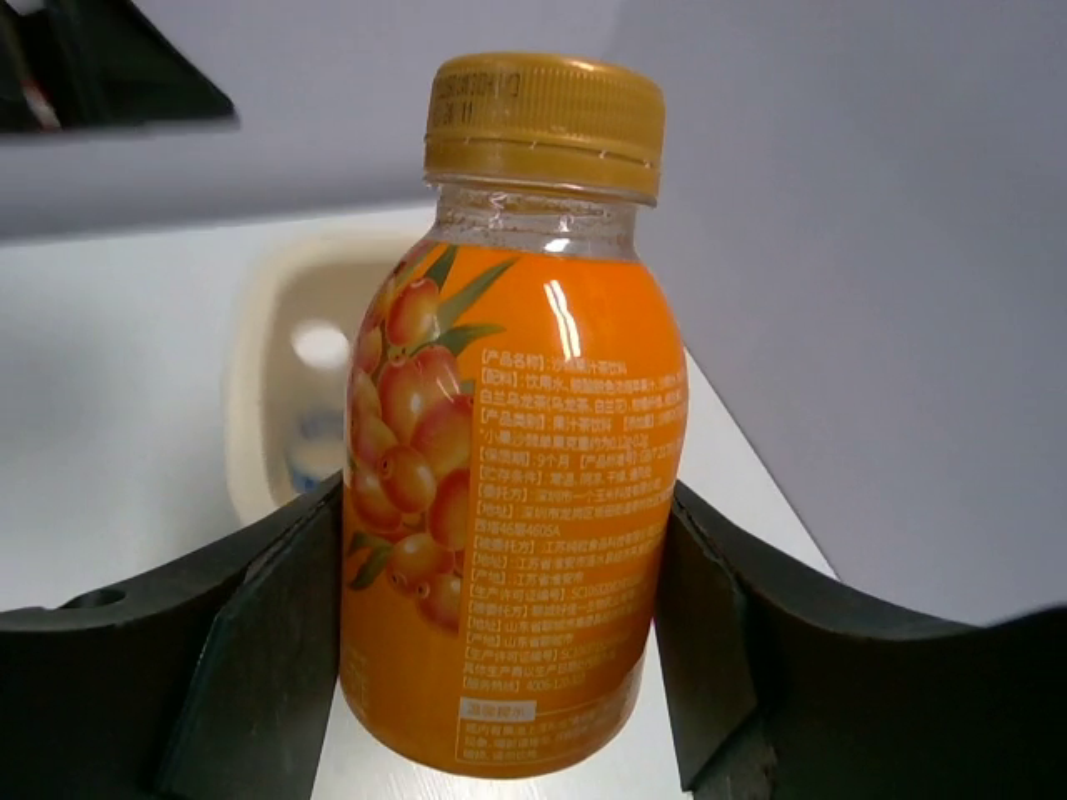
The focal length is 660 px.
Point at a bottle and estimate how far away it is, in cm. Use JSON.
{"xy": [517, 409], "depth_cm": 9.5}
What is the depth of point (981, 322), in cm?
48.7
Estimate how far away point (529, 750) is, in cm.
10.9
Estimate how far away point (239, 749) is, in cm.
8.3
